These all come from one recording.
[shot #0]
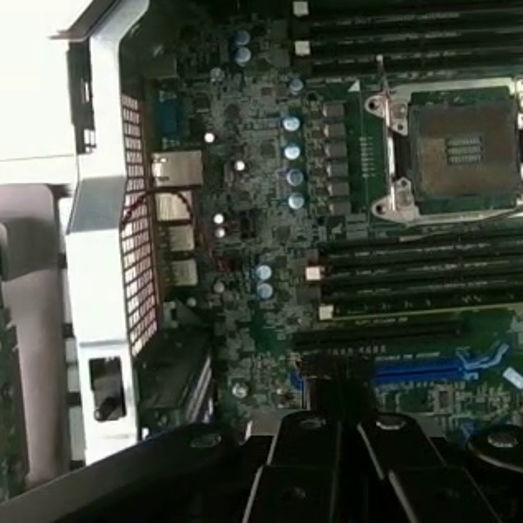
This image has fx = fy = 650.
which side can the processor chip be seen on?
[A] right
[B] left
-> A
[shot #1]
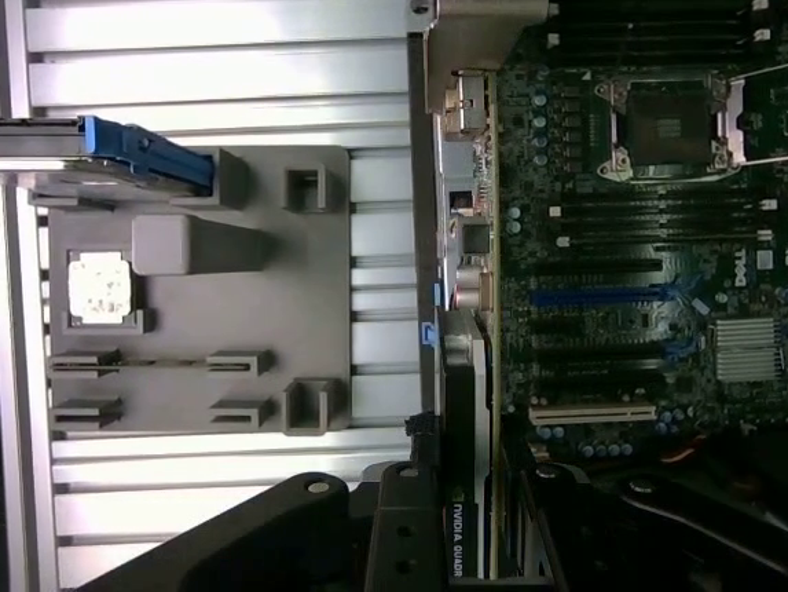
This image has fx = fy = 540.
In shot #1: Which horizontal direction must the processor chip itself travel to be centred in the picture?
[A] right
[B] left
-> A
